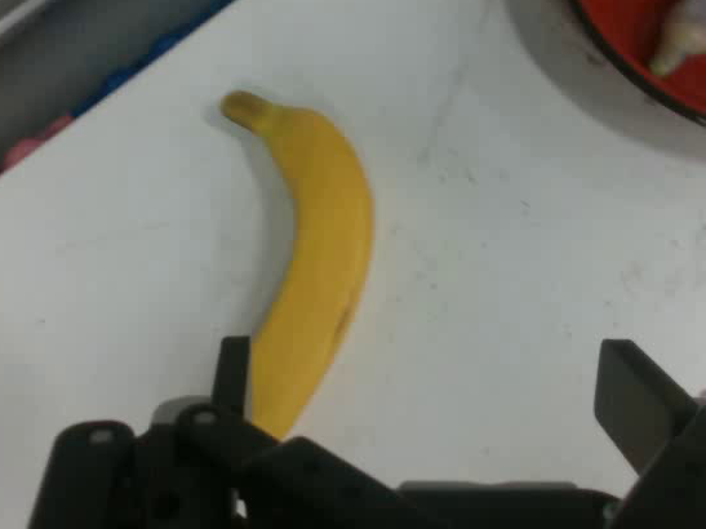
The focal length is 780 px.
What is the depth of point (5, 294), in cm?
41.3
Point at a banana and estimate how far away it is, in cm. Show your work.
Position in the image: (314, 259)
Opposite edges: (293, 106), (315, 390)
Size in pixels = √((315 − 293)² + (390 − 106)²) = 285 px
Physical size ≈ 14.4 cm
Depth = focal length × physical size ÷ size in pixels = 780 × 14.4 ÷ 285 = 39.4 cm
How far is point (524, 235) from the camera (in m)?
0.398
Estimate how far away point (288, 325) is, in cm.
37.6
